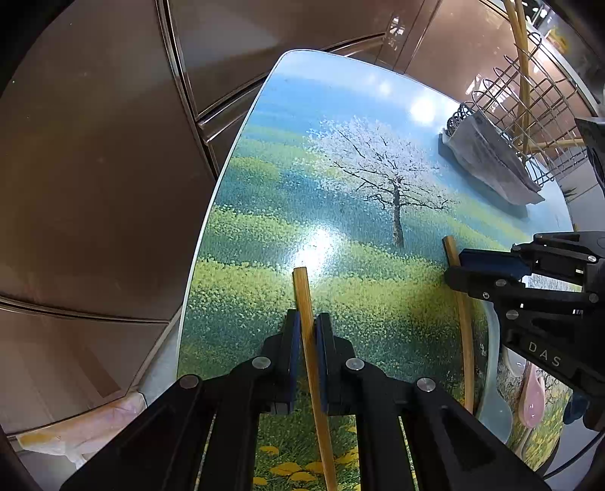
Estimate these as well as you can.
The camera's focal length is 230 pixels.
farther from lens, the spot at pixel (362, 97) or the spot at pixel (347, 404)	The spot at pixel (362, 97)
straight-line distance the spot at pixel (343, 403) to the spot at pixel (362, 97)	26.9 cm
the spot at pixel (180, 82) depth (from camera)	15.6 cm
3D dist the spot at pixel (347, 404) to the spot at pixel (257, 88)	35.3 cm
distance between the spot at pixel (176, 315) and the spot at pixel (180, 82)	50.7 cm
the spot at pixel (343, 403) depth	6.1 cm
